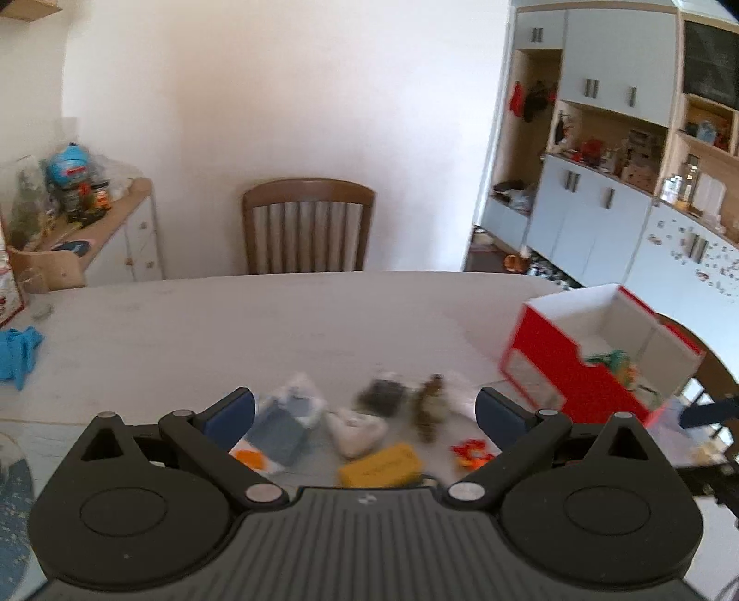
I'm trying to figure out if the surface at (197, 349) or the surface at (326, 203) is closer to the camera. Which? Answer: the surface at (197, 349)
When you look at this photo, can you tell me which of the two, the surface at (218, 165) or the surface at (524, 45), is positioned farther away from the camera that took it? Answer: the surface at (524, 45)
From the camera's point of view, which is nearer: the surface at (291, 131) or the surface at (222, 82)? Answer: the surface at (222, 82)
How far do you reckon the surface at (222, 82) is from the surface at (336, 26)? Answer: approximately 41.5cm
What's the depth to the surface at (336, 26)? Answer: approximately 85.7cm
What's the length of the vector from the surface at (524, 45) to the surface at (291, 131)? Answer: approximately 258.0cm
